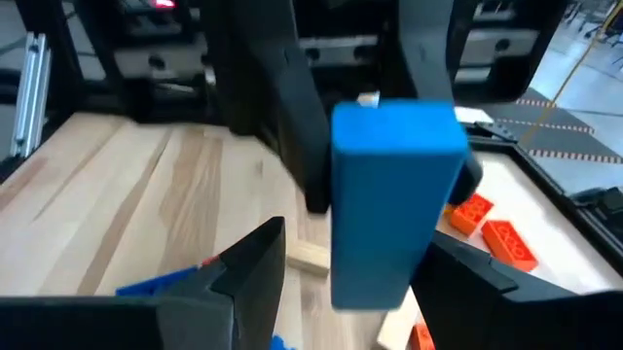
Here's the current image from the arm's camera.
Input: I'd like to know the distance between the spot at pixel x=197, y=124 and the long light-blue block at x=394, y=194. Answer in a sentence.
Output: The direct distance between the spot at pixel x=197, y=124 and the long light-blue block at x=394, y=194 works out to 47.9 cm.
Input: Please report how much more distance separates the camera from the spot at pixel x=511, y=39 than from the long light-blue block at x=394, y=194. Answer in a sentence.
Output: Relative to the camera, the spot at pixel x=511, y=39 is deeper than the long light-blue block at x=394, y=194 by 6.5 cm.
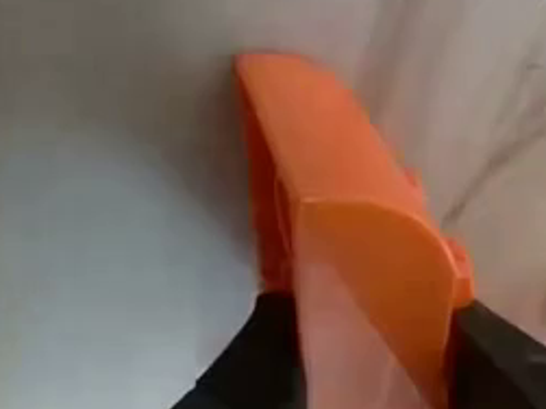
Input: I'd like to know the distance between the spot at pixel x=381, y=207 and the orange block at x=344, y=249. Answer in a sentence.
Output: The direct distance between the spot at pixel x=381, y=207 and the orange block at x=344, y=249 works out to 0.6 cm.
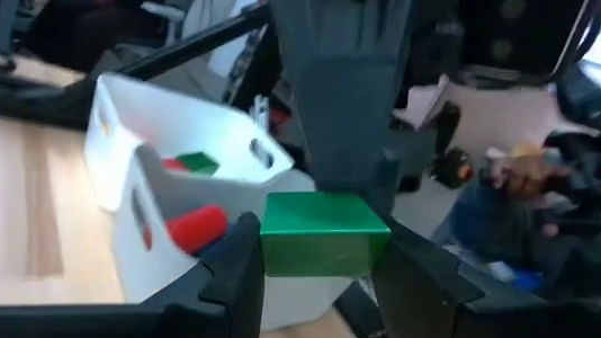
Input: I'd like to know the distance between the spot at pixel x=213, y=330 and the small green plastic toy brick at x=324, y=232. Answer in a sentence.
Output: The direct distance between the spot at pixel x=213, y=330 and the small green plastic toy brick at x=324, y=232 works out to 3.9 cm.
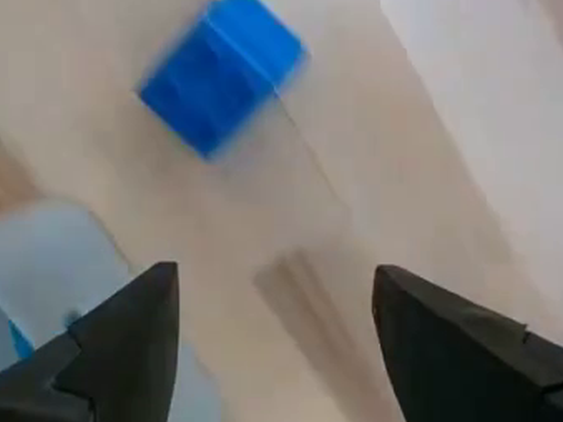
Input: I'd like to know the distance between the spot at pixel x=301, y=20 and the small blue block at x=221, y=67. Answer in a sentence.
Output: The direct distance between the spot at pixel x=301, y=20 and the small blue block at x=221, y=67 works out to 3.5 cm.
